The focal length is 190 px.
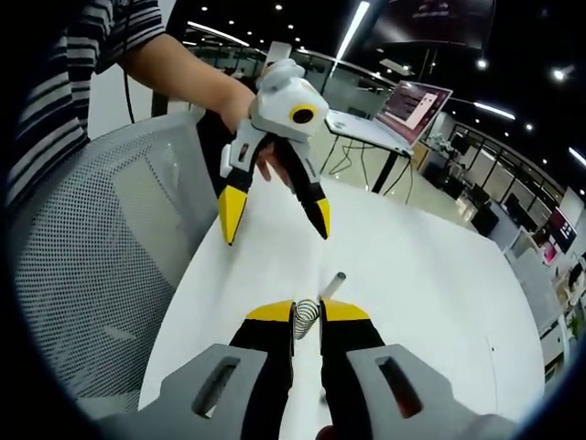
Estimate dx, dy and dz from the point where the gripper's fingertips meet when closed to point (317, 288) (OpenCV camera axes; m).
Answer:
(0.019, 0.033, 0.123)

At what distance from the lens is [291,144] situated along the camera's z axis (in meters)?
0.226

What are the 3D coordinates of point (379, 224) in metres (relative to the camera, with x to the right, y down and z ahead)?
(0.181, 0.015, 0.417)

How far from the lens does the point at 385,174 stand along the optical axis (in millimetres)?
751

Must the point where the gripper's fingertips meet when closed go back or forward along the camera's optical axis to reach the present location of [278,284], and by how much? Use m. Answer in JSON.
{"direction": "forward", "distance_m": 0.112}

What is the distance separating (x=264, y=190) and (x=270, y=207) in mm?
57

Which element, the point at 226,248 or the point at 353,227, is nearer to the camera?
the point at 226,248

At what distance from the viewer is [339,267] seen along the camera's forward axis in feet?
0.944

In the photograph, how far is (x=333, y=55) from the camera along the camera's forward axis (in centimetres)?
382.8

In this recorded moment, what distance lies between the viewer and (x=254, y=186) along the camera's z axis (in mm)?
397

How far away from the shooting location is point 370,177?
2683mm

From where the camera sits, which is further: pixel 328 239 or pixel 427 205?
pixel 427 205

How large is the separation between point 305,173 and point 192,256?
199 millimetres

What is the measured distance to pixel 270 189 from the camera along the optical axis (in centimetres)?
40.5

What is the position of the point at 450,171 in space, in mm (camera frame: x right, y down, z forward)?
(3762, -1136, 3680)

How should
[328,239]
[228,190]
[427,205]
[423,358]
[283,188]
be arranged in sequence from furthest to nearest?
[427,205] > [283,188] > [328,239] > [423,358] > [228,190]

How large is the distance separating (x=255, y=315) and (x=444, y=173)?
5.304 m

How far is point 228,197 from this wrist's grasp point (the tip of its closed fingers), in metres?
0.107

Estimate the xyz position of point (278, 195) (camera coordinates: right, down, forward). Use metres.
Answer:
(-0.043, -0.045, 0.395)

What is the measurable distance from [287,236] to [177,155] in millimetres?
209

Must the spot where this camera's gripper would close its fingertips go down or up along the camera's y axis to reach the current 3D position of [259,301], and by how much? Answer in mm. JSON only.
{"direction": "down", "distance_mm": 37}

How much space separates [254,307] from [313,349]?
0.084 metres

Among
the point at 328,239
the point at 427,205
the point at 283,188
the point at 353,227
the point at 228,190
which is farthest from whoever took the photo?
the point at 427,205

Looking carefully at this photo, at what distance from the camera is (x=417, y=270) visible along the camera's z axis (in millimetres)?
326

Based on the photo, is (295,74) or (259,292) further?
(259,292)

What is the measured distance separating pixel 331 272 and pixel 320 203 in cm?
11.3

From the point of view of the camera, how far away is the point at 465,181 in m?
3.539
